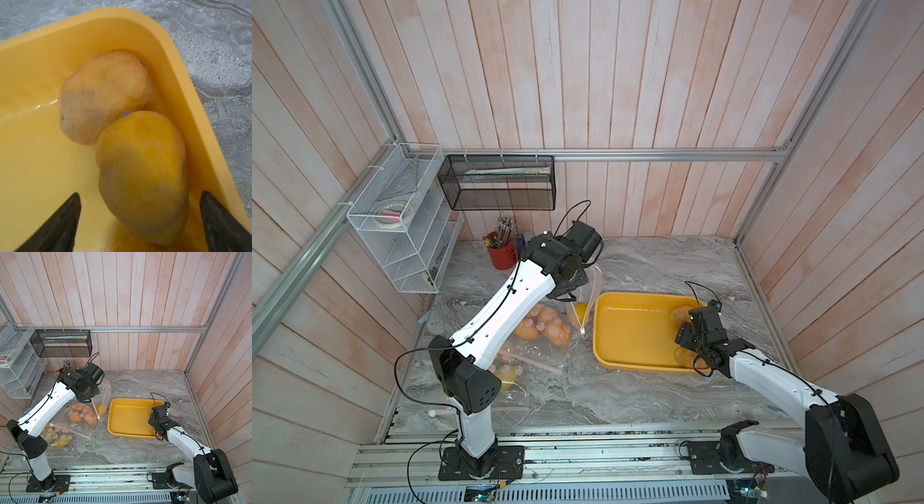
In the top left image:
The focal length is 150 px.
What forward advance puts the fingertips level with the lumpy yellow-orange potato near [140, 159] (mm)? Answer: 7 mm.
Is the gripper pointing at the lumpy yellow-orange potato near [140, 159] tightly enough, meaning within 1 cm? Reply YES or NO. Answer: NO
